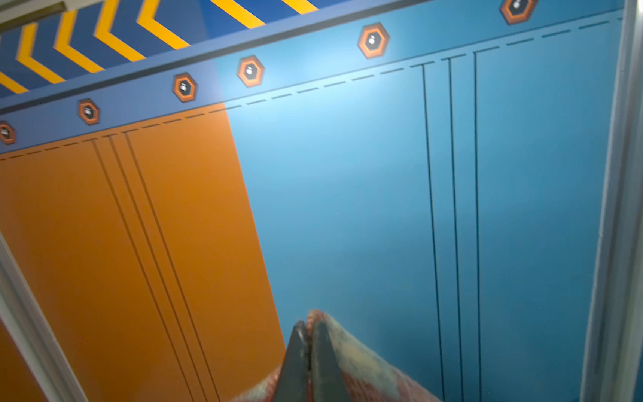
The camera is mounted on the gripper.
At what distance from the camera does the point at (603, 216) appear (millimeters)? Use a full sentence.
In camera coordinates, the point at (603, 216) has a depth of 424 mm.
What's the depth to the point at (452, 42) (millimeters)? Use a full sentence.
From the viewpoint of this photo, the point at (452, 42) is 363 mm away.
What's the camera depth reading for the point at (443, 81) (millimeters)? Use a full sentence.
From where the picture was taken, the point at (443, 81) is about 381 mm away.
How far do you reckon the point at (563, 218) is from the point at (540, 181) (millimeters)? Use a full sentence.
The distance from the point at (563, 218) to the point at (540, 181) is 75 mm.
